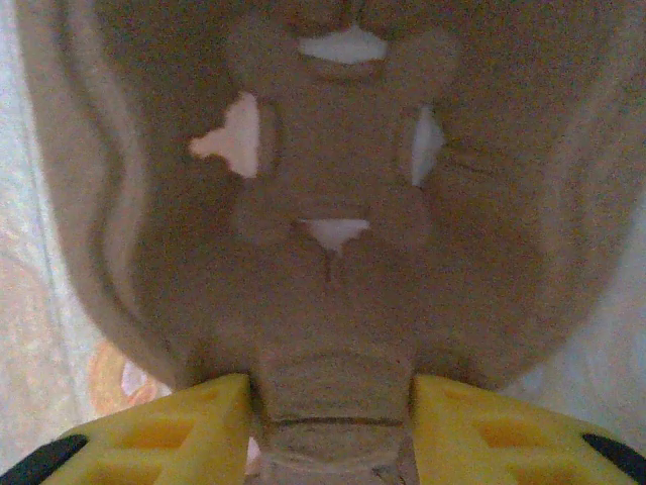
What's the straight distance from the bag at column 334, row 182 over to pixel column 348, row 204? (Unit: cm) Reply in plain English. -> Straight-line distance, the bag at column 334, row 182 to pixel column 348, row 204: 0.7 centimetres.
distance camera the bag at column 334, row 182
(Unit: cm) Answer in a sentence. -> The bag at column 334, row 182 lies at roughly 10.0 centimetres from the camera.
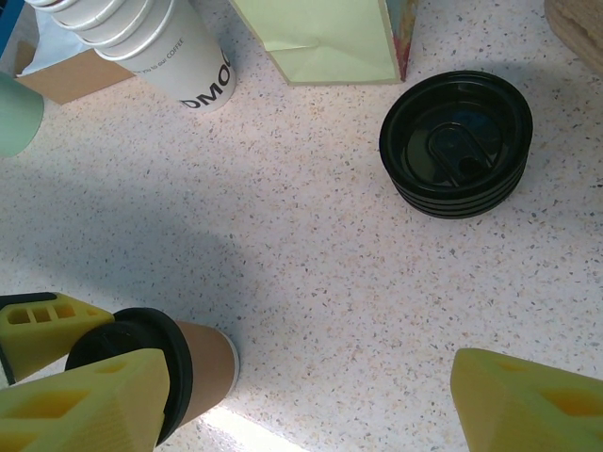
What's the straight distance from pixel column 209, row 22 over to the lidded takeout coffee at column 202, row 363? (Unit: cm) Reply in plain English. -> Straight-line distance, pixel column 209, row 22 to the lidded takeout coffee at column 202, row 363: 37.2 centimetres.
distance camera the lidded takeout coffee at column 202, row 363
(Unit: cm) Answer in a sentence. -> The lidded takeout coffee at column 202, row 363 lies at roughly 23.9 centimetres from the camera.
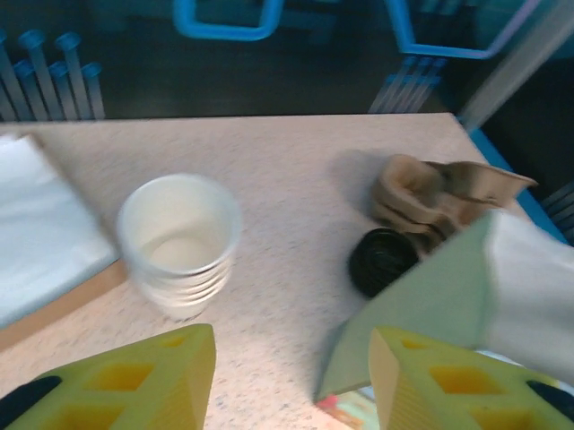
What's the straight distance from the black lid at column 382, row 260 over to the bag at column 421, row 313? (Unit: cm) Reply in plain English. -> Straight-line distance, the black lid at column 382, row 260 to the bag at column 421, row 313: 22.0 centimetres.
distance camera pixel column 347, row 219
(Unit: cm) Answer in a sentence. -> Pixel column 347, row 219 lies at roughly 54.8 centimetres from the camera.
